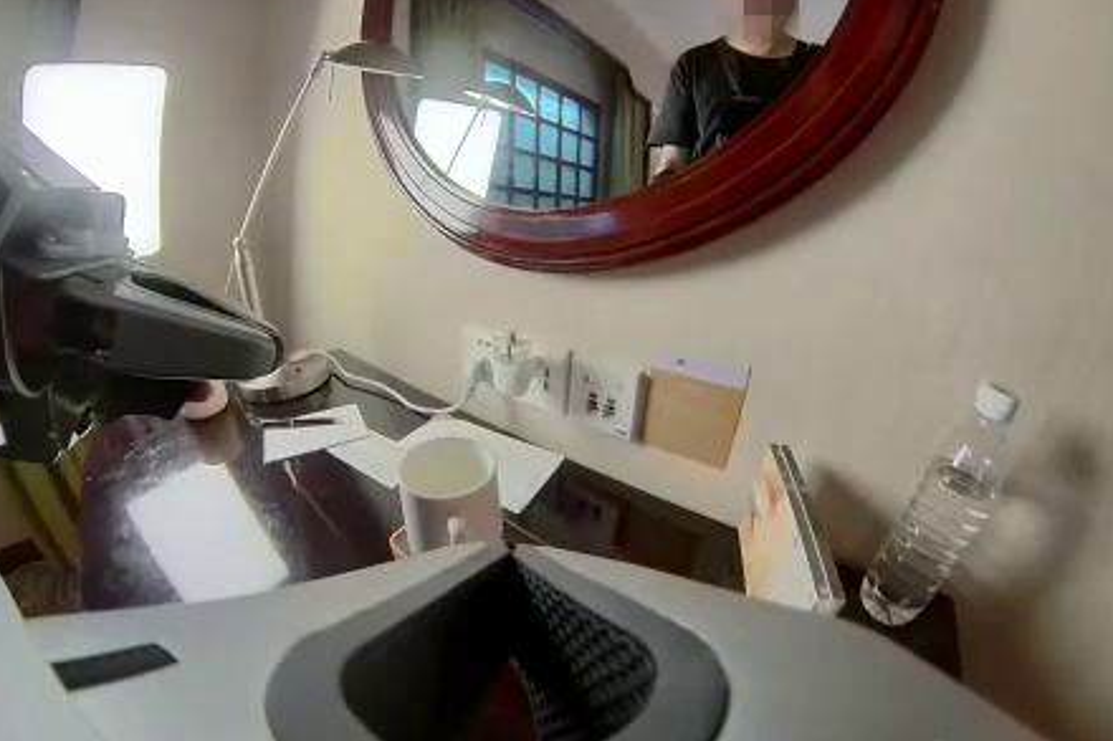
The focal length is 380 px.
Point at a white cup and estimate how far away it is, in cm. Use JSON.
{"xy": [448, 476], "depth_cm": 30.8}
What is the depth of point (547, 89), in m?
0.383
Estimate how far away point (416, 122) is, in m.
0.535
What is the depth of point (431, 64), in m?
0.489
